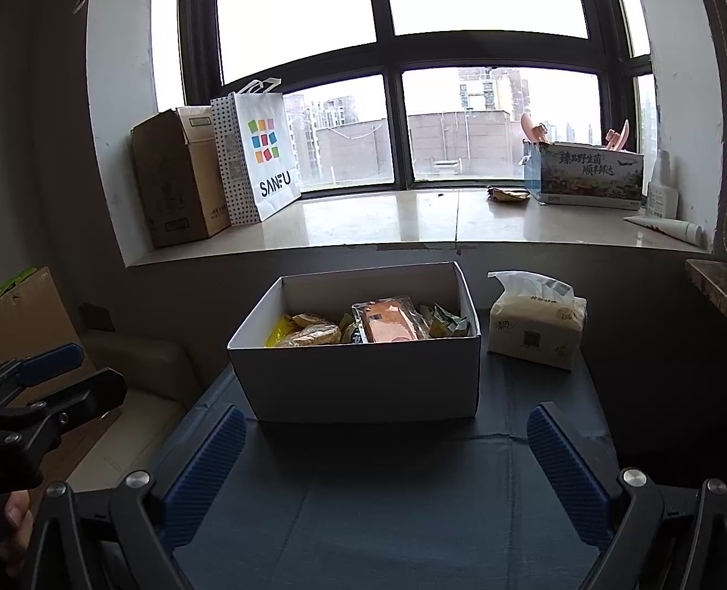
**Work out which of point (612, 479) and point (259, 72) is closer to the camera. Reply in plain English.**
In the comparison between point (612, 479) and point (259, 72), the closer to the camera is point (612, 479).

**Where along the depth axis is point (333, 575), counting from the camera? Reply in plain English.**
Looking through the camera, point (333, 575) is about 9.1 in away.

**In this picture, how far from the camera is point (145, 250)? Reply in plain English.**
The distance between the camera and point (145, 250) comes out to 35.9 in.

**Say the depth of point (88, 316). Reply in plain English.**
Point (88, 316) lies at roughly 41.8 in from the camera.

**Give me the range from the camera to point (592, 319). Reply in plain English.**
The scene depth at point (592, 319) is 21.3 in.

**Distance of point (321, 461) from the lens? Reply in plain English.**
The scene depth at point (321, 461) is 14.1 in.

